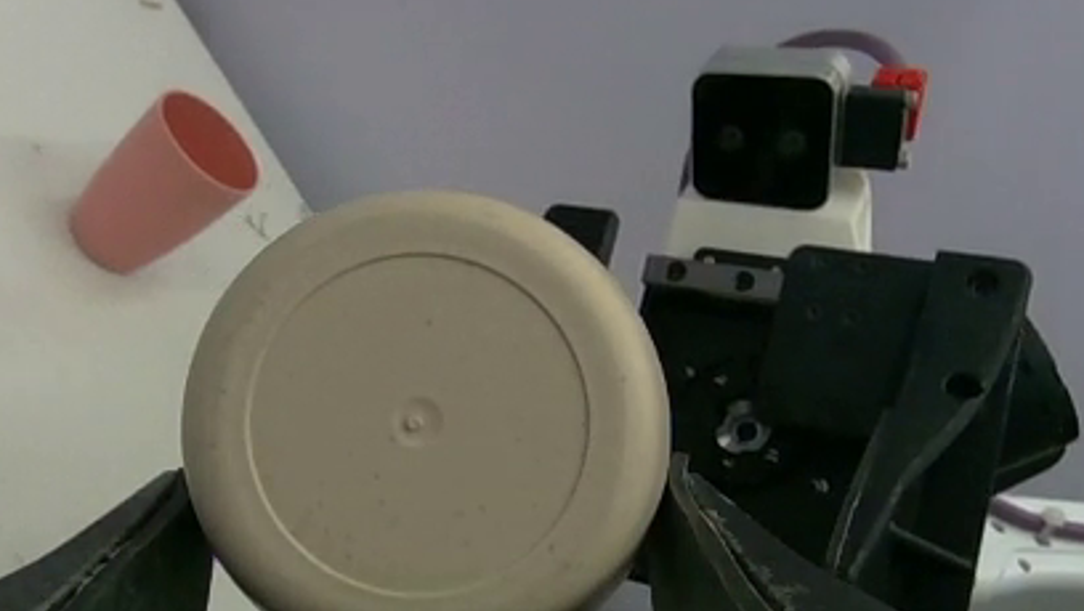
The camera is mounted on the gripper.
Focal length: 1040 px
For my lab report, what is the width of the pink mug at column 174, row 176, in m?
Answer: About 0.067 m.
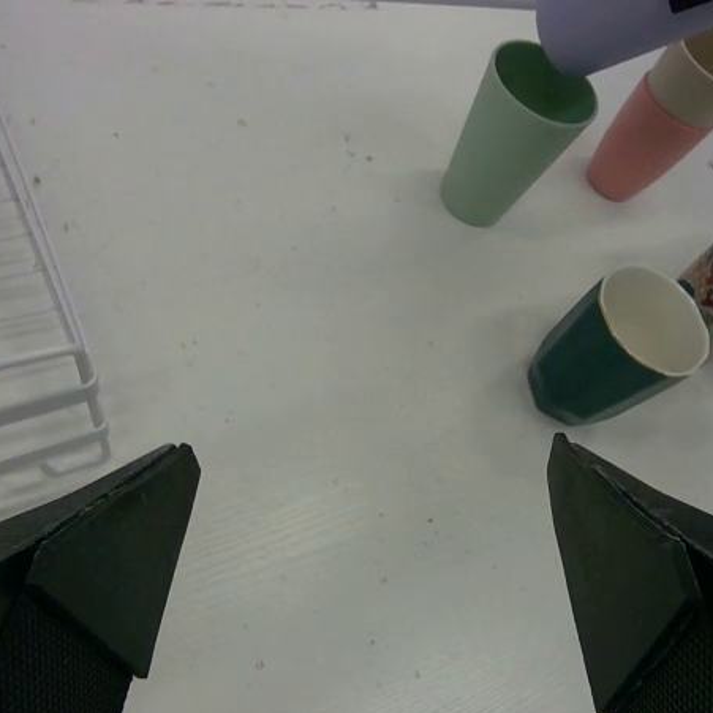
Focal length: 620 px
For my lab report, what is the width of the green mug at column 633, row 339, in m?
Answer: About 0.079 m.
